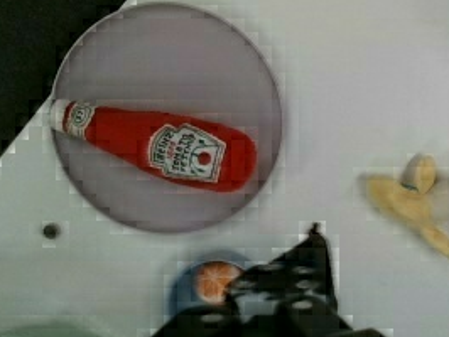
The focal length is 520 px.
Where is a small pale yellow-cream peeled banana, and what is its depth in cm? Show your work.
Location: (416, 199)
Endpoints: (406, 226), (440, 176)
Apparent size = sqrt((440 - 406)^2 + (226 - 176)^2) = 60 px
Actual size: about 6.8 cm
Distance from the camera = focal length * actual size / apparent size = 520 * 6.8 / 60 = 58.9 cm
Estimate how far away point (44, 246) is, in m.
0.569
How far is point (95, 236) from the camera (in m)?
0.570
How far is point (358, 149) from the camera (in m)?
0.581
